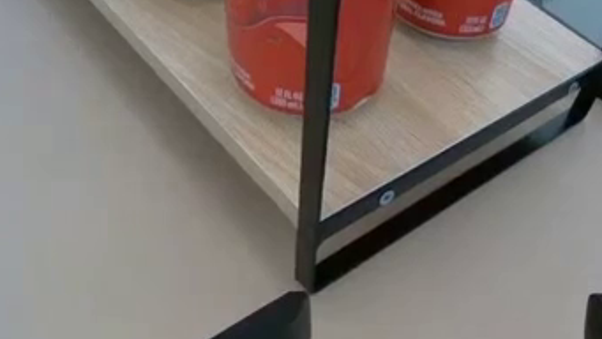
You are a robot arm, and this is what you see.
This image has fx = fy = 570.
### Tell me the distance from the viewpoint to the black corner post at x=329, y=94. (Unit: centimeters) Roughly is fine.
The black corner post at x=329, y=94 sits about 16 centimeters away.

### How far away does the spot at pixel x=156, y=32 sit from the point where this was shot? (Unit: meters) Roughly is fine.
Roughly 0.28 meters from the viewpoint.

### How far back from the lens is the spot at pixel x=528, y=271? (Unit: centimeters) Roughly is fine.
Estimated at 26 centimeters.

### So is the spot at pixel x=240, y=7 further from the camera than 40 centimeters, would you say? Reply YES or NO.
NO

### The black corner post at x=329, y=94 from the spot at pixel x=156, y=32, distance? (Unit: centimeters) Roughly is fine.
About 15 centimeters.

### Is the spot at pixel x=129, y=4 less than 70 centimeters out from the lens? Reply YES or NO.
YES

